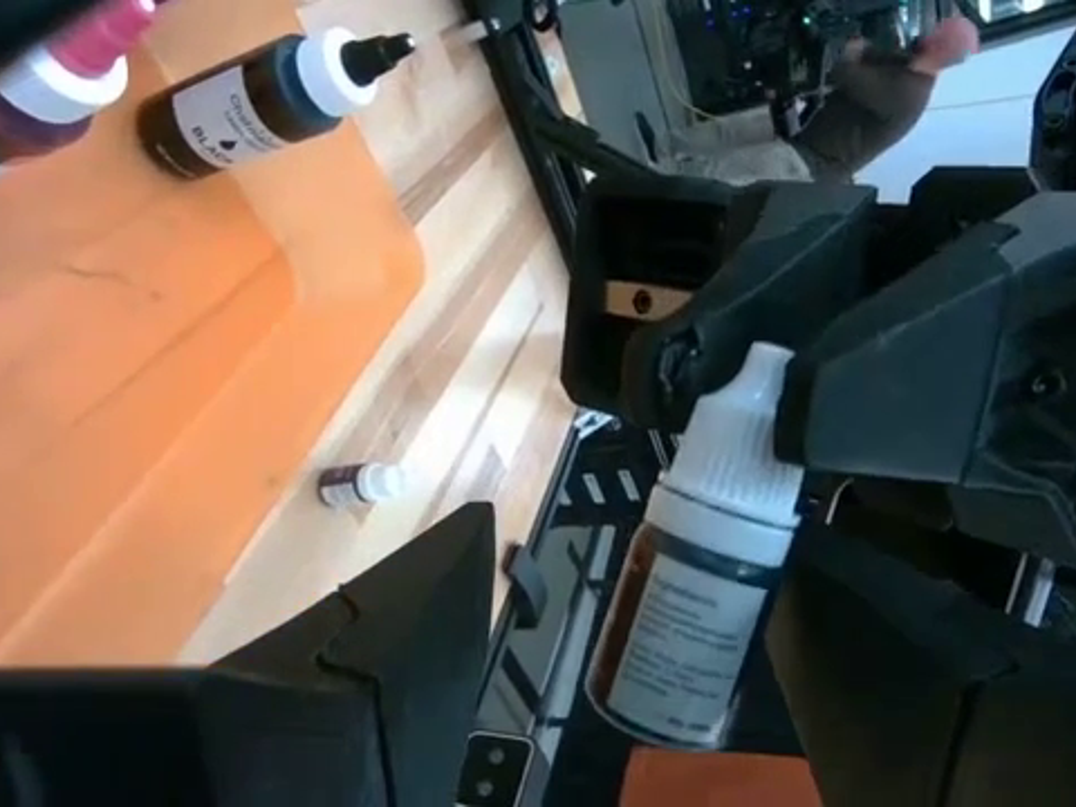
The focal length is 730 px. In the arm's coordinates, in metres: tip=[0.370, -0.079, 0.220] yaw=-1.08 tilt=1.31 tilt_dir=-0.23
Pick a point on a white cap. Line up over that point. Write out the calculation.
White cap: pixel (52, 93)
Going straight down, the gripper lands at: (630, 538)
Error right in the picture: about -0.041 m
Error up in the picture: about 0.106 m
Picture right, in the arm's axes = (cos(yaw), sin(yaw)) = (cos(-1.08), sin(-1.08)) = (0.471, -0.882)
Picture up, in the arm's axes = (-sin(yaw), cos(yaw)) = (0.882, 0.471)
Move = error right * picture right + error up * picture up = -0.041 * (0.471, -0.882) + 0.106 * (0.882, 0.471) = (0.074, 0.086) m
New position = tip + move = (0.370, -0.079) + (0.074, 0.086) = (0.444, 0.007) m
Length of the move = sqrt(0.074^2 + 0.086^2) = 0.113 m
Lined up to begin with (within 0.02 m)? 0.113 >= 0.02, so no
